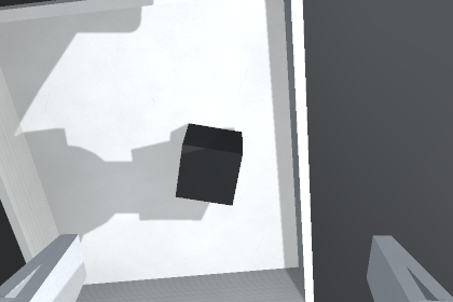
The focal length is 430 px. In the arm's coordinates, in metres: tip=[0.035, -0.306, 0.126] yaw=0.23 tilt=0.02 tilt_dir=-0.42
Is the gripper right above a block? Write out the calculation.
Block: pixel (209, 164)
Where the gripper would land: (232, 99)
Error right in the image ~ -0.012 m
Error up in the image ~ -0.024 m
Image right, in the arm's axes = (cos(yaw), sin(yaw)) = (cos(0.23), sin(0.23)) = (0.974, 0.228)
Image up, in the arm's axes = (-sin(yaw), cos(yaw)) = (-0.228, 0.974)
Move = error right * image right + error up * image up = -0.012 * (0.974, 0.228) + (-0.024) * (-0.228, 0.974) = (-0.006, -0.026) m
New position = tip + move = (0.035, -0.306) + (-0.006, -0.026) = (0.029, -0.332) m
Distance to move = sqrt((-0.006)**2 + (-0.026)**2) = 0.027 m
Lined up (within 0.02 m)? 0.027 >= 0.02, so no
